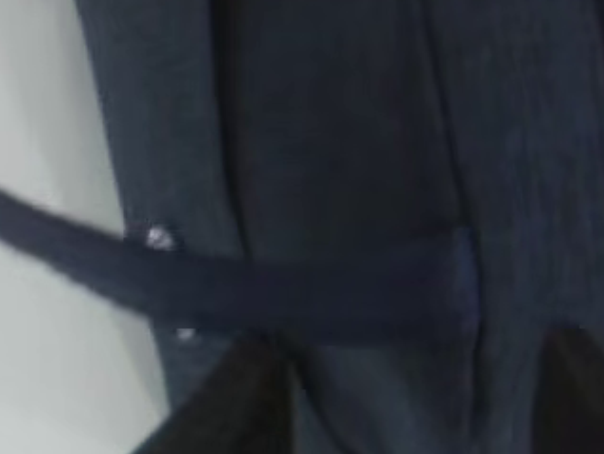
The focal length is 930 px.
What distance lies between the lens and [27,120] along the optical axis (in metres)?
0.38

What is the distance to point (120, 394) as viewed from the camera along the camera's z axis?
1.265 ft

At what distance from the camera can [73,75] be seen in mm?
387

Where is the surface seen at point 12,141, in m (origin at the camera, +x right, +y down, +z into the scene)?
(-0.112, -0.034, 0.378)

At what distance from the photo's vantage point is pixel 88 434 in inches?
14.99

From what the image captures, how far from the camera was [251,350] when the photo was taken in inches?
4.35

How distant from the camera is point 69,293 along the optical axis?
382 mm

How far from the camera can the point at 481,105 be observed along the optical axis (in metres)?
0.19

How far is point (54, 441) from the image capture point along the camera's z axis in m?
0.38

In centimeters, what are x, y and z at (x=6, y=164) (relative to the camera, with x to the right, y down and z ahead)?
(-11.4, -2.5, 37.7)

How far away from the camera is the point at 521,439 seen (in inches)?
8.19

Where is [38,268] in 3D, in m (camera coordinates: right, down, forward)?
(-0.101, 0.015, 0.378)
